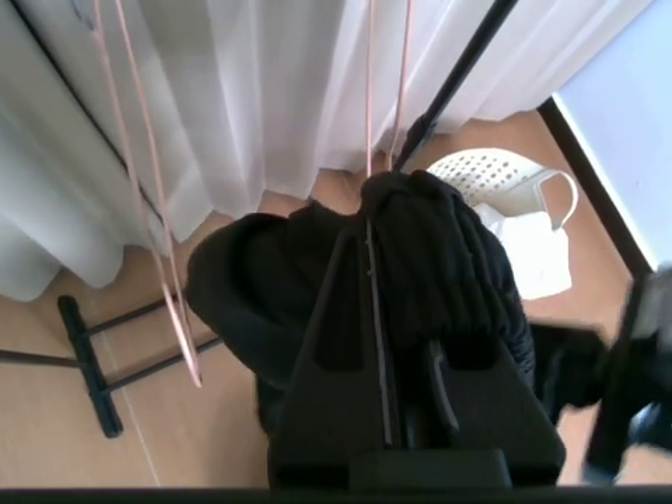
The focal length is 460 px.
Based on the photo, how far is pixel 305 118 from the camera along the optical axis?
1.023m

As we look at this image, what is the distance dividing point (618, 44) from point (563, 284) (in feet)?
2.617

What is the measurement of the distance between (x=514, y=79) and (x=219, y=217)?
983 mm

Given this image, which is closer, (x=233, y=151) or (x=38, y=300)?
(x=233, y=151)

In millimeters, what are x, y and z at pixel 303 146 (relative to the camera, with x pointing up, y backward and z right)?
(266, -1155, -82)

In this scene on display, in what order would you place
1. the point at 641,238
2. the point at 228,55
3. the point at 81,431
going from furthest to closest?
the point at 641,238 > the point at 81,431 > the point at 228,55

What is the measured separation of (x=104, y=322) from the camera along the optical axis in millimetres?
1277

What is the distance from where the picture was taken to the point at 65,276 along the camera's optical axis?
1298mm

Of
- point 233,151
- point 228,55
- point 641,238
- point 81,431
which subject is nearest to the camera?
point 228,55

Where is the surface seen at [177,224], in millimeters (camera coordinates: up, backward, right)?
(72, -1218, -416)

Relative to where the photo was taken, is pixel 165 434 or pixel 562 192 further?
pixel 562 192

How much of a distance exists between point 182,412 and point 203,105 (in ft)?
2.733

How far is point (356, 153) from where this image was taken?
1375 millimetres

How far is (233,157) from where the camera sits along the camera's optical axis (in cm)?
101.7

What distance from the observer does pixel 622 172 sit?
1505 mm

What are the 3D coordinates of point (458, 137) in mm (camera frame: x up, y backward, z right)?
(412, -1634, 441)

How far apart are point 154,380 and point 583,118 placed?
161.7 centimetres

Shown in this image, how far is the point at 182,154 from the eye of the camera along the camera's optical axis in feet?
3.259

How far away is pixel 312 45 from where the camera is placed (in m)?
0.793

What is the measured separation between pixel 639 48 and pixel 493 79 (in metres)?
0.450

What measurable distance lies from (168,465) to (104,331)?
0.401m

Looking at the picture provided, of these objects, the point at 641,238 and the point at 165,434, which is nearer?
the point at 165,434

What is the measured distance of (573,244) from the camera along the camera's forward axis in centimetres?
159.7
